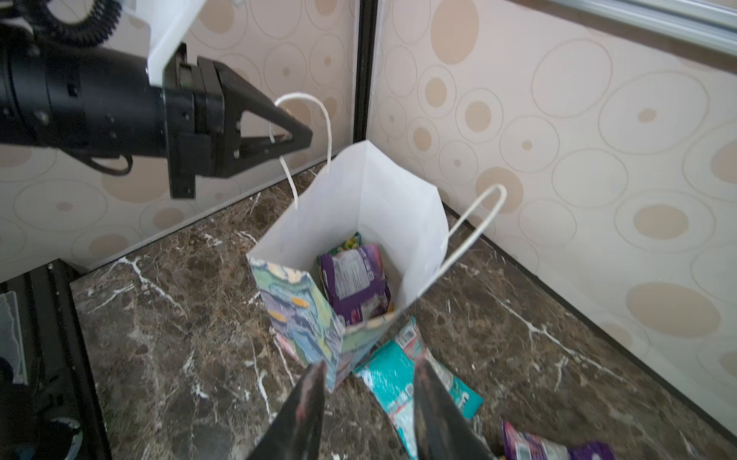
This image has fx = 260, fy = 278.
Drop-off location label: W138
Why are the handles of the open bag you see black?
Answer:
The handles of the open bag are actually white, not black.
How far ahead of the fingertips, along the approach axis, is the paper bag at (366,199)? Round it.
Answer:
~31 centimetres
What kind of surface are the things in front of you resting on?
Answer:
They are resting on a dark brown, marble-look surface with pale veins.
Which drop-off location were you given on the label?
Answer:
Location W138
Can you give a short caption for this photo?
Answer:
Robot gripper at an open bag's handle
